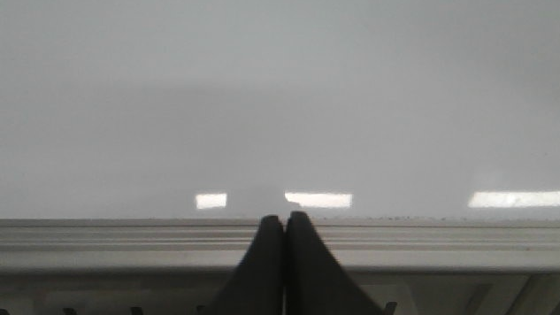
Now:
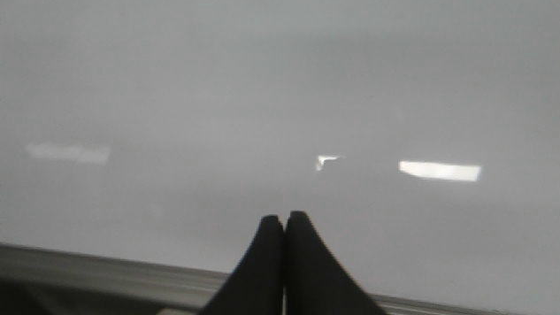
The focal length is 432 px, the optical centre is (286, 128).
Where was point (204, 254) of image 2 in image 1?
out of view
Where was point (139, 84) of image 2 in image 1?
out of view
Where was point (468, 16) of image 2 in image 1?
out of view
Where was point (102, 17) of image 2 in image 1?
out of view
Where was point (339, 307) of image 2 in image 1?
on the gripper
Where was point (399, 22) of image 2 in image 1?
out of view
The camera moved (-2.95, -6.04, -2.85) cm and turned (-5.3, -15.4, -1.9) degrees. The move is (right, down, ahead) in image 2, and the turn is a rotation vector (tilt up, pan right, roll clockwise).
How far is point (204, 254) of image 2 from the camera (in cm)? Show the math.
Same point in image 1: out of view, so can't triangulate
Estimated depth ≈ 22.6 cm
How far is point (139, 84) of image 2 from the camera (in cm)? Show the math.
Same point in image 1: out of view, so can't triangulate
Estimated depth ≈ 22.9 cm
